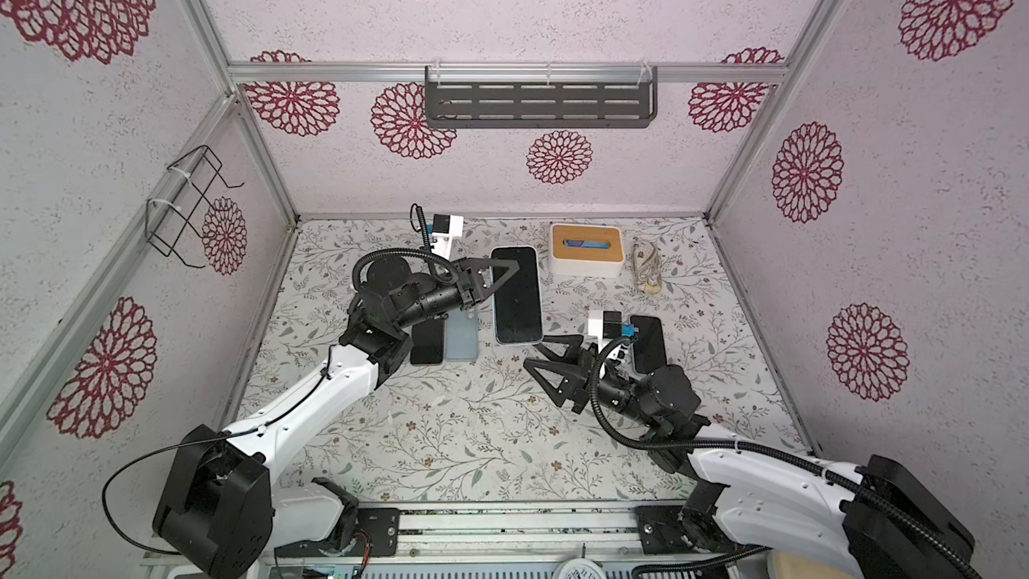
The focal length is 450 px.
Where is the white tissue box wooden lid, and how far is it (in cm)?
(579, 250), 112.4 cm
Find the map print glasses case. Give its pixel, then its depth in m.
(646, 259), 1.104 m
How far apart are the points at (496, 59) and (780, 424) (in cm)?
93.5
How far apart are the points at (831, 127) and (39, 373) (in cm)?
132.8
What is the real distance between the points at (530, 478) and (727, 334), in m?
0.56
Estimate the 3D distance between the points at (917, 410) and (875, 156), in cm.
42.3
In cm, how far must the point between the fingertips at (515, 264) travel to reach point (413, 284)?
17.3
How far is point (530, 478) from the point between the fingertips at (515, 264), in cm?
41.9
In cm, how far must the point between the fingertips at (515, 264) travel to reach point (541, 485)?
42.8
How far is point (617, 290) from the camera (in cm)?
108.7
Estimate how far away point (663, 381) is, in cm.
58.3
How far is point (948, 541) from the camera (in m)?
0.43
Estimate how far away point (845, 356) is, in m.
0.84
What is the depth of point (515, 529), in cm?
77.2
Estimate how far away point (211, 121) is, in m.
0.90
